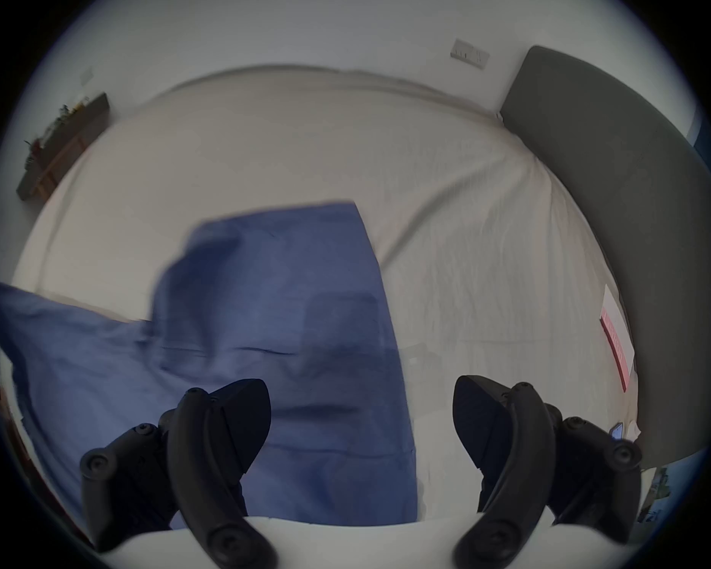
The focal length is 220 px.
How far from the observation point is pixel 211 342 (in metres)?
0.135

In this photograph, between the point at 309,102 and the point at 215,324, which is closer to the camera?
the point at 215,324

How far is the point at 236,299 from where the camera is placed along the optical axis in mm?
152

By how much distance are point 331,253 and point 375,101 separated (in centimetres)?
47.9

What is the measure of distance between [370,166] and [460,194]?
0.417ft

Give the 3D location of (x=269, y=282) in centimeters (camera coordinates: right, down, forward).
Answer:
(-6.8, -0.1, 16.2)

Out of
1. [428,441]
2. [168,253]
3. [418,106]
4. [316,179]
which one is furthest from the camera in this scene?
[418,106]

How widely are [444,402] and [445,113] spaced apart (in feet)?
2.251

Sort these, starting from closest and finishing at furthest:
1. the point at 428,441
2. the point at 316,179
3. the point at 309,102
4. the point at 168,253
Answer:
the point at 428,441, the point at 168,253, the point at 316,179, the point at 309,102

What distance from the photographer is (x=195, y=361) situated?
0.417ft

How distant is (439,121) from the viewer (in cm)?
40.5

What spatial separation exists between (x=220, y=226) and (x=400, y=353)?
0.193 m

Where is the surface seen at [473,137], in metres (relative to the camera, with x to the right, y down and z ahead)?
(0.288, -0.364, 0.400)

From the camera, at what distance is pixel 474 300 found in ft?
0.609

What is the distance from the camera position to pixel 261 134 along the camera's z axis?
27.1 cm

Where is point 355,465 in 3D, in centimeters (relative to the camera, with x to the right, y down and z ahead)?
(0.0, 12.3, 11.3)

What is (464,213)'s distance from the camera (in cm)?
24.0

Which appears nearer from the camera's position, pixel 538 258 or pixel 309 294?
pixel 309 294

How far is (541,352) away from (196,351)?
0.328m

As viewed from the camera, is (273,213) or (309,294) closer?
(309,294)

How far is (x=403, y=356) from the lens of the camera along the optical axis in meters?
0.153

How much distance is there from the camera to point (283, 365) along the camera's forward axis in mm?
137

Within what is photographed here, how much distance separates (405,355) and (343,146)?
0.936ft
